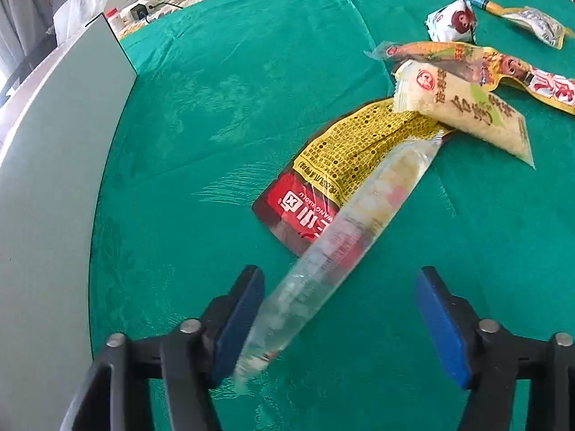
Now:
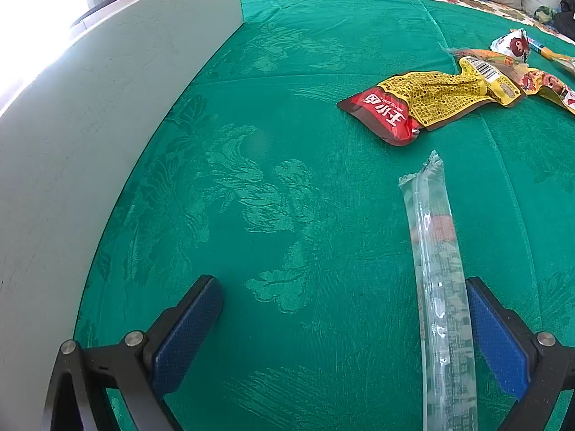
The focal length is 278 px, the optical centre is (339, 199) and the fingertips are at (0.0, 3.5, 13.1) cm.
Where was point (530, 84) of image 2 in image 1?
[486, 75]
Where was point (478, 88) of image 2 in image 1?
[425, 123]
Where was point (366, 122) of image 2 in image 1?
[291, 246]
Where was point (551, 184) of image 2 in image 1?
[524, 236]
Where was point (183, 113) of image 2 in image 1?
[103, 249]
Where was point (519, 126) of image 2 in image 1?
[480, 156]
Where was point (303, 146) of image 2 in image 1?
[227, 289]
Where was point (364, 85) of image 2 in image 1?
[277, 160]
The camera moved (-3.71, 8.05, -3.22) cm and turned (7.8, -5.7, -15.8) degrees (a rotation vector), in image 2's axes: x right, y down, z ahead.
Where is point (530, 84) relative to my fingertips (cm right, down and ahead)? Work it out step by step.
In image 1: (486, 75)
Lens distortion: too large to triangulate
Depth ≈ 21.1 cm
Right of the camera ≈ 19.2 cm
Down from the camera ≈ -11.5 cm
Offset = (right, down, depth) - fingertips = (19.2, -11.5, 21.1) - (0.0, 3.5, 13.1) = (19.2, -15.0, 8.0) cm
Between the fingers? no
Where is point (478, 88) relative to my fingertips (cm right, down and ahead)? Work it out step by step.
In image 1: (425, 123)
Lens distortion: too large to triangulate
Depth ≈ 19.1 cm
Right of the camera ≈ 11.3 cm
Down from the camera ≈ -9.0 cm
Offset = (right, down, depth) - fingertips = (11.3, -9.0, 19.1) - (0.0, 3.5, 13.1) = (11.3, -12.5, 6.0) cm
Between the fingers? no
